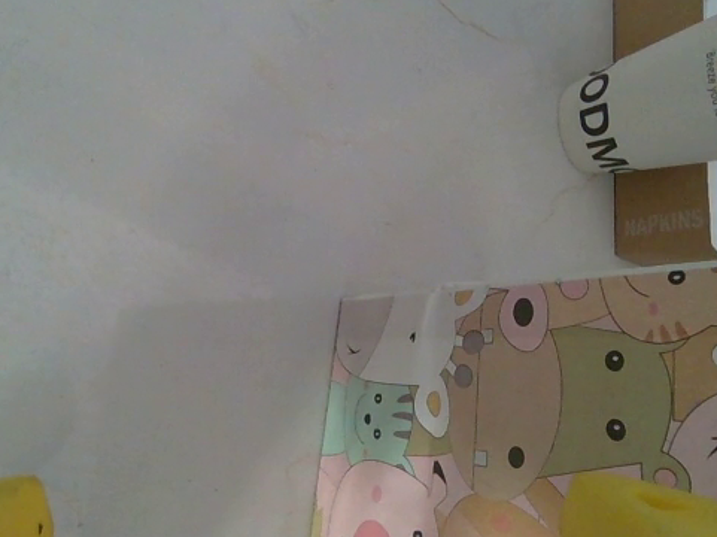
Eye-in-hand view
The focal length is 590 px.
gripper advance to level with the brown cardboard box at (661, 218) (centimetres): 29
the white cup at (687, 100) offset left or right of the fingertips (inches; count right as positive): 8
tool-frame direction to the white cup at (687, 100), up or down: up
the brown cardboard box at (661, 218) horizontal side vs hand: right
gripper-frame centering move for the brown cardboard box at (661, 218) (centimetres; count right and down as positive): [23, 5]
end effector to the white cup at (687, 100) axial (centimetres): 25
